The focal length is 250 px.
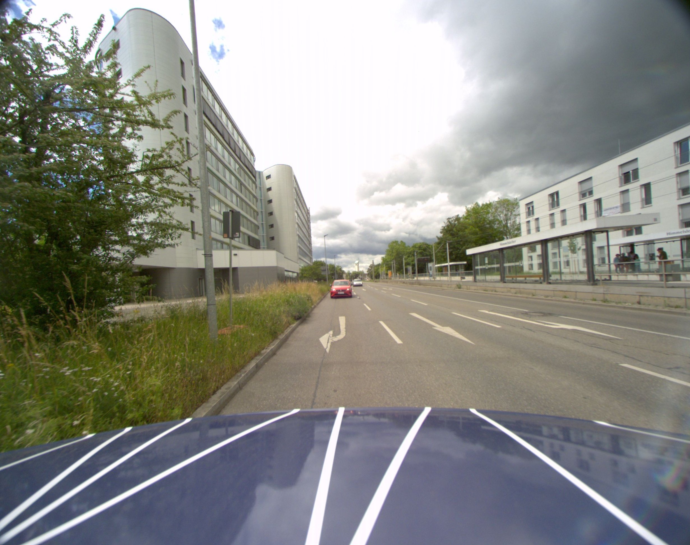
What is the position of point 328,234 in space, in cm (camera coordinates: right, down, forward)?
(-258, -575, 3965)

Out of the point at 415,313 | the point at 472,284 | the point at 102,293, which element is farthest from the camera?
the point at 472,284

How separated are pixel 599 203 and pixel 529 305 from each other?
111 ft

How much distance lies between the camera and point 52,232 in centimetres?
447

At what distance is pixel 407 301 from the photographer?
14.8 m

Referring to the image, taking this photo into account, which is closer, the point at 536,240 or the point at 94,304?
the point at 94,304

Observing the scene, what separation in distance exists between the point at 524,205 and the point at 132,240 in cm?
5505

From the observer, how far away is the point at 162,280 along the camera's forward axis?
27736 millimetres

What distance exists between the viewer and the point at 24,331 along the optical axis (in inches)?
162

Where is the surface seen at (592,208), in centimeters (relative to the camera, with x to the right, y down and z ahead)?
(3180, -820, 3331)

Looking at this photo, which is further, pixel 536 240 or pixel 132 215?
pixel 536 240

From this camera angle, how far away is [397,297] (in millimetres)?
17365

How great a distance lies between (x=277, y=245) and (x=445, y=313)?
201 ft

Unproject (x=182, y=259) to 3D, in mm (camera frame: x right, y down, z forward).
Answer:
(-18575, -1498, 29024)

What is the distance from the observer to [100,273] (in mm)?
4576

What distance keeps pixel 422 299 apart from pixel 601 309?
25.2 feet

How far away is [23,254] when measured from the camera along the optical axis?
4.71m

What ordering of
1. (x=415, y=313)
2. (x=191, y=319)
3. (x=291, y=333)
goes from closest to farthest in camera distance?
1. (x=191, y=319)
2. (x=291, y=333)
3. (x=415, y=313)

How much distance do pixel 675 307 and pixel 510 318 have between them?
16.4 feet

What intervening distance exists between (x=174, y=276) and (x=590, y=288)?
112 ft

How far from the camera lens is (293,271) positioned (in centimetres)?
5837

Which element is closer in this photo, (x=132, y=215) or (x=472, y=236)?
(x=132, y=215)

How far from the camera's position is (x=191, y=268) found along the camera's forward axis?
98.4ft
